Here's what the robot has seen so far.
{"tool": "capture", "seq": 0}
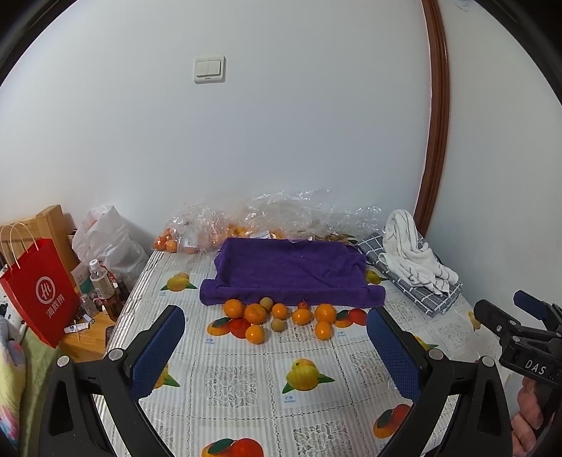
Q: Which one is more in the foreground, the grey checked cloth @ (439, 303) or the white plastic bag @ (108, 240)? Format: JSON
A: {"answer": "grey checked cloth"}
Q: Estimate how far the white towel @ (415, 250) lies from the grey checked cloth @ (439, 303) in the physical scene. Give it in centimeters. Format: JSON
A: {"answer_cm": 15.5}
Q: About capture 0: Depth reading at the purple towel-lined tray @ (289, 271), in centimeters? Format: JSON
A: {"answer_cm": 53.4}
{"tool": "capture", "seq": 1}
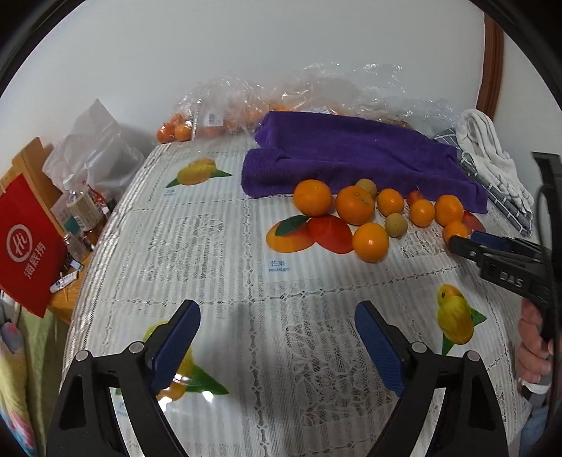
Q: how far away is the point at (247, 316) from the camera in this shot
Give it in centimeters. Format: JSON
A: {"answer_cm": 14.8}
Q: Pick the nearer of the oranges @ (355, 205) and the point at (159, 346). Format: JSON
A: {"answer": "point at (159, 346)"}
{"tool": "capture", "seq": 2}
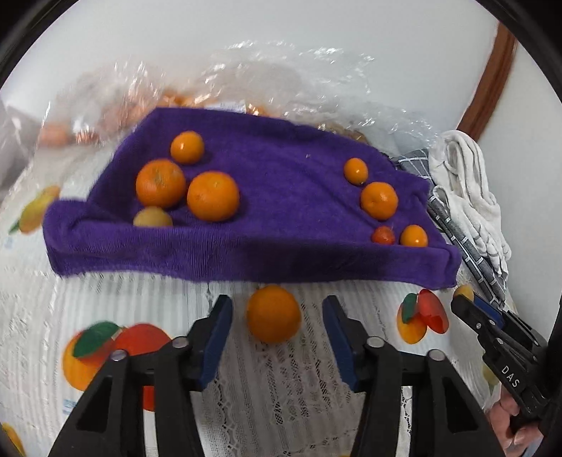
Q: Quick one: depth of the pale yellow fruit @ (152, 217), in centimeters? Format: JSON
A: {"answer_cm": 12.1}
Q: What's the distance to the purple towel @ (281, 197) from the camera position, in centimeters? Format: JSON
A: {"answer_cm": 20.6}
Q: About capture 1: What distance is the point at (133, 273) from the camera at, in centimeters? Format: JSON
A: {"answer_cm": 16.6}
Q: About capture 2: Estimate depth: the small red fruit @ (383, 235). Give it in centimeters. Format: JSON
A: {"answer_cm": 19.1}
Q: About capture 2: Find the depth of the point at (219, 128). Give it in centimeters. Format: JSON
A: {"answer_cm": 24.5}
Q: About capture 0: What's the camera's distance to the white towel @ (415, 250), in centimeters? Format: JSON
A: {"answer_cm": 49.7}
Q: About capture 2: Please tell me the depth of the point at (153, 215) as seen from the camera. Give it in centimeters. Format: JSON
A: {"answer_cm": 12.2}
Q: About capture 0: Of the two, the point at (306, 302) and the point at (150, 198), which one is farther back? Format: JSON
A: {"answer": "point at (150, 198)"}
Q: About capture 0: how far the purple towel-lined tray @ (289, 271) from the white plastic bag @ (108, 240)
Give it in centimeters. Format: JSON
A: {"answer_cm": 52.9}
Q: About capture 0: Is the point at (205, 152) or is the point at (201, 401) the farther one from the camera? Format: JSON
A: {"answer": "point at (205, 152)"}
